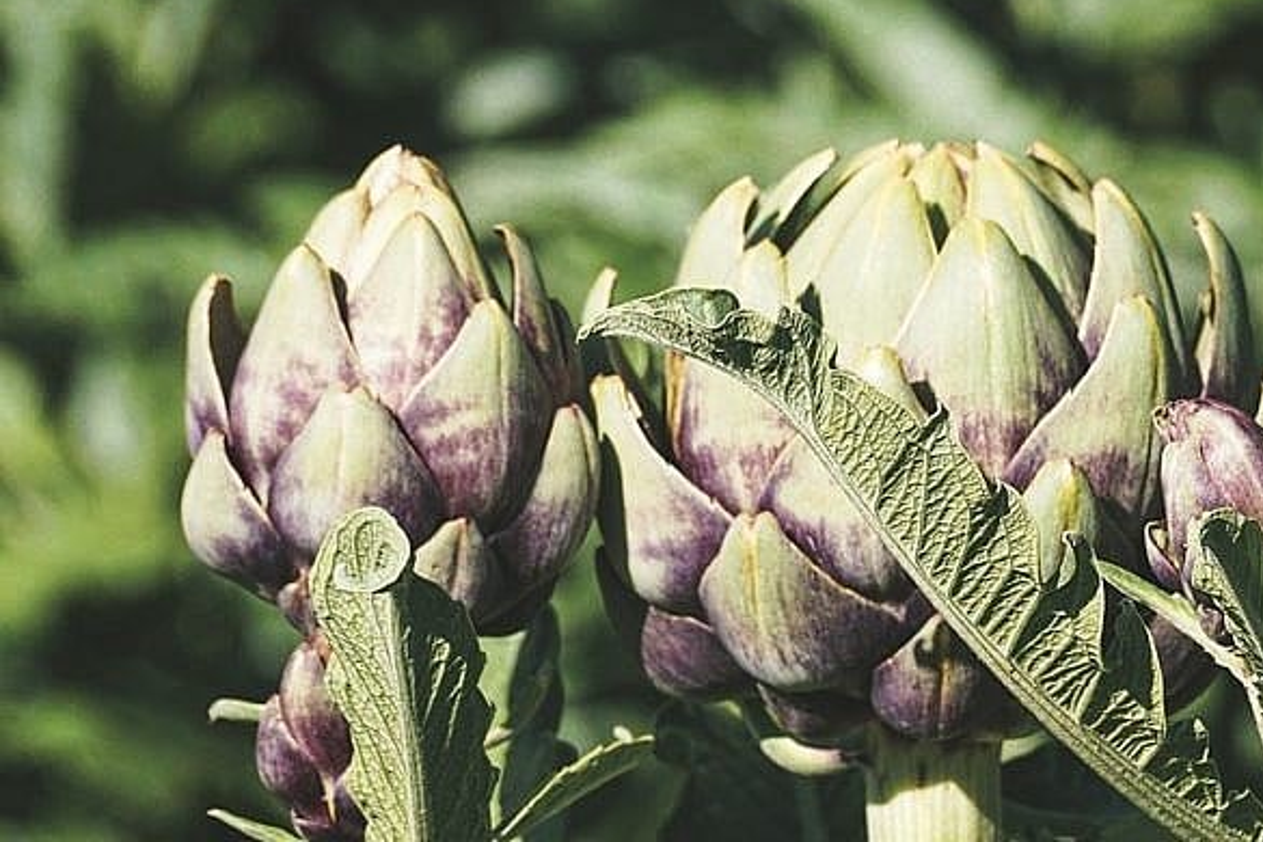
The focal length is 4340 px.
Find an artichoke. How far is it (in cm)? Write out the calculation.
Position in the image: (925, 335)
Edges: (650, 674), (1123, 197)
Apparent size = √((1123 - 650)² + (674 - 197)²) = 672 px
Real size ≈ 10.9 cm
Distance = focal length × real size / apparent size = 4340 × 10.9 / 672 = 70.4 cm
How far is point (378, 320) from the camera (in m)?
0.711
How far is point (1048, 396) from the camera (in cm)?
70.1
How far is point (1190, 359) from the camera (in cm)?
72.9
